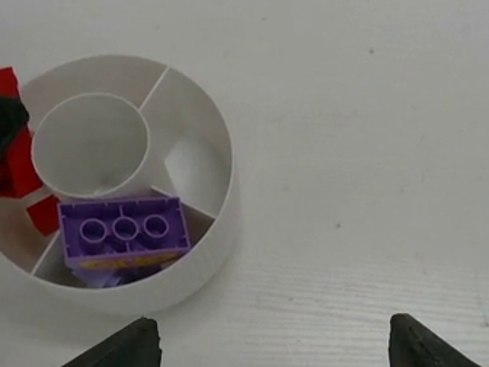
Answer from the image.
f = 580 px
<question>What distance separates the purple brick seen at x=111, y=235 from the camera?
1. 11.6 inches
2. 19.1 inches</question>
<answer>1. 11.6 inches</answer>
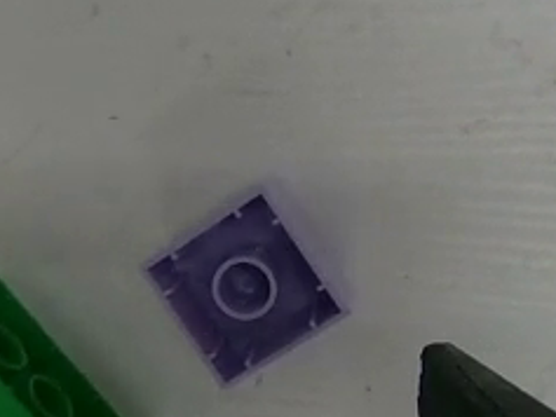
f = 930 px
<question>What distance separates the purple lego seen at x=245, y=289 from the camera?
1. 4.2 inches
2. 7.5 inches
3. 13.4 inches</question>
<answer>2. 7.5 inches</answer>
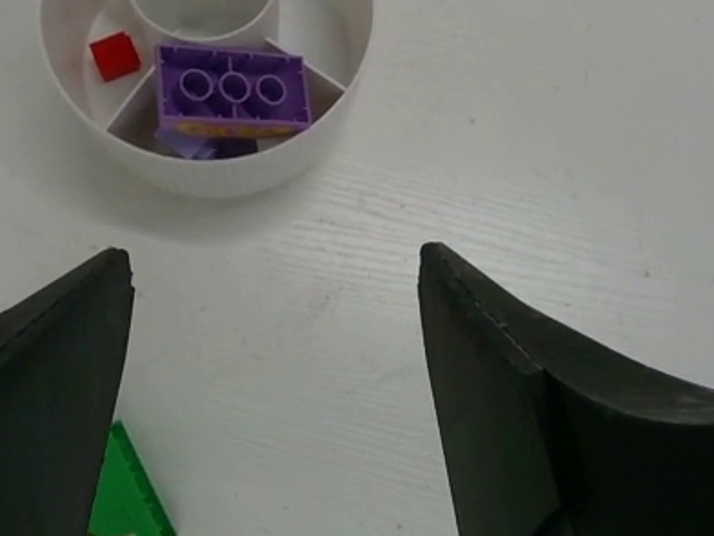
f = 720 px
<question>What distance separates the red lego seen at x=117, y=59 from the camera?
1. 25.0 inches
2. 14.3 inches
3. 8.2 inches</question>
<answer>2. 14.3 inches</answer>
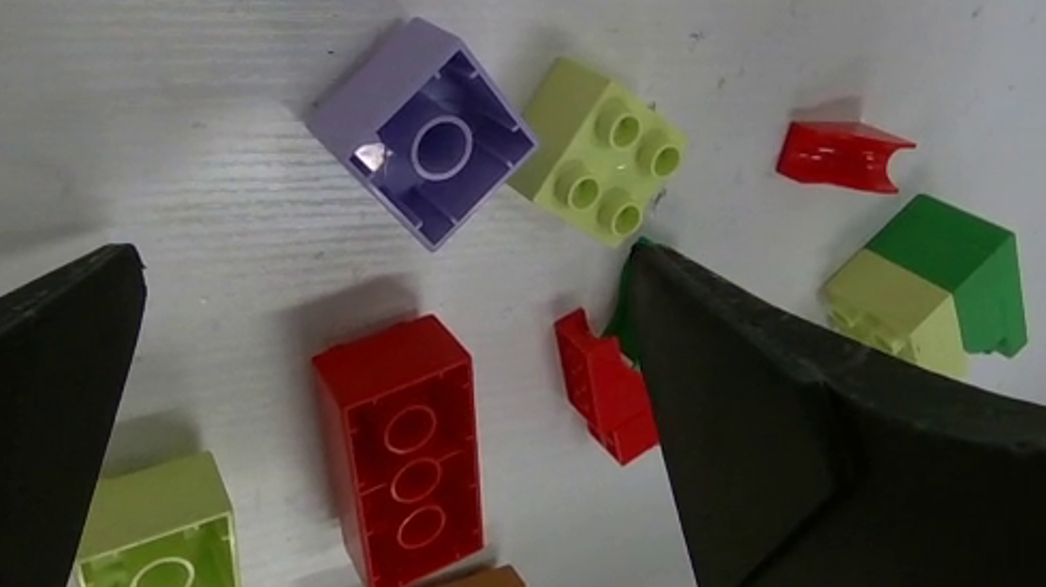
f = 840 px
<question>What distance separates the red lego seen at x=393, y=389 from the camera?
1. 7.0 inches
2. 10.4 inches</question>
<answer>1. 7.0 inches</answer>
